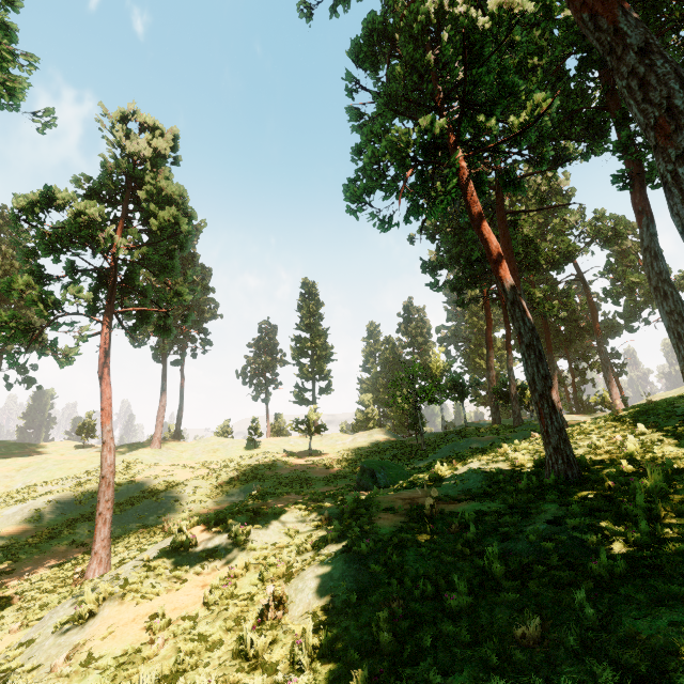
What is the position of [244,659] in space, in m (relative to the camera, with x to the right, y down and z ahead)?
(-1.63, 5.29, 5.70)

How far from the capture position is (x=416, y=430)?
33219 millimetres

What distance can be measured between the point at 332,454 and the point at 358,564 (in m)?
30.7

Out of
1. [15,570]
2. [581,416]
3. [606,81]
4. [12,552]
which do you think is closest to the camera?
[15,570]

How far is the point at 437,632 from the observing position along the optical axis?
4703 mm

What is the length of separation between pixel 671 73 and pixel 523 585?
10.4 metres

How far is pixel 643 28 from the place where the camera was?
7.67 meters

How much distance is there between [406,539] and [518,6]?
17585 mm

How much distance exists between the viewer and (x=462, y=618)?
4.96 m

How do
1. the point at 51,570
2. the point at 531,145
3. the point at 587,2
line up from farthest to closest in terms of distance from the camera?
the point at 531,145
the point at 51,570
the point at 587,2

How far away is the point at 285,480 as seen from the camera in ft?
82.2

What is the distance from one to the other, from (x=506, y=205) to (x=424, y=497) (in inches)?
1151

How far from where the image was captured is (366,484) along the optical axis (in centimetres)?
1689

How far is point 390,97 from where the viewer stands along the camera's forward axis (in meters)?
13.0

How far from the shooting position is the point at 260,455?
34812mm

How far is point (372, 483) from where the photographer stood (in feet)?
55.0

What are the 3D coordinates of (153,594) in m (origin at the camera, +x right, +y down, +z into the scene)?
(-4.46, 5.98, 8.09)

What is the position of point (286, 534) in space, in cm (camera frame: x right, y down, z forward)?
(-171, 600, 1063)

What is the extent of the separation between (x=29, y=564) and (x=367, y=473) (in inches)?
675

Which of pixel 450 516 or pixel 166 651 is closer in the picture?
pixel 166 651

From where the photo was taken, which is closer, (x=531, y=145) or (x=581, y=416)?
(x=531, y=145)

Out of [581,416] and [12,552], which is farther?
[581,416]

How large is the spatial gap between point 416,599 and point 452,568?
3.71 ft
